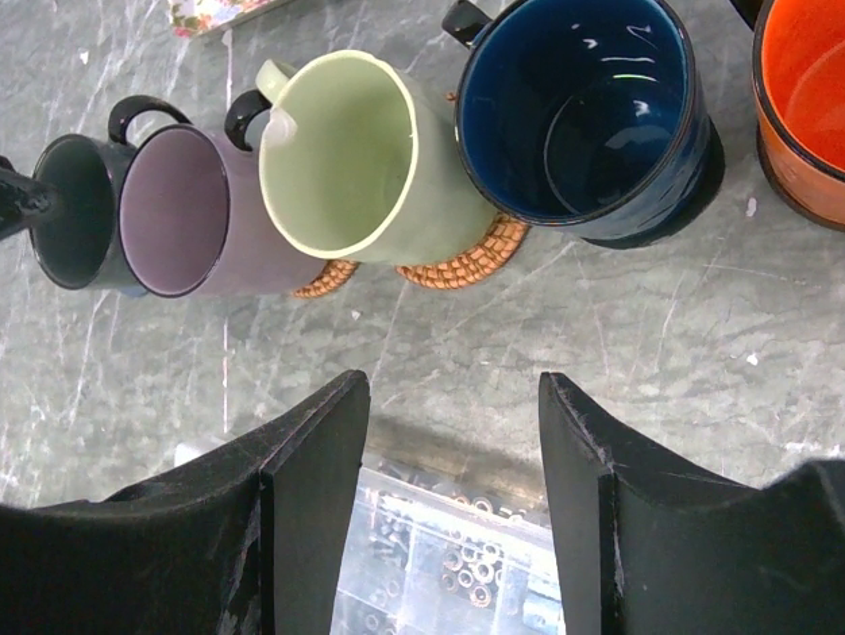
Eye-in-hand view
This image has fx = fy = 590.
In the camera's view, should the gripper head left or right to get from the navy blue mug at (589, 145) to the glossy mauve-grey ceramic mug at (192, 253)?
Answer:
left
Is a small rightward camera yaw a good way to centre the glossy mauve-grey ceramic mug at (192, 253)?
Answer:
no
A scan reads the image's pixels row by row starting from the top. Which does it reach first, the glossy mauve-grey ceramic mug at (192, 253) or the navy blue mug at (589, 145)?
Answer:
the navy blue mug
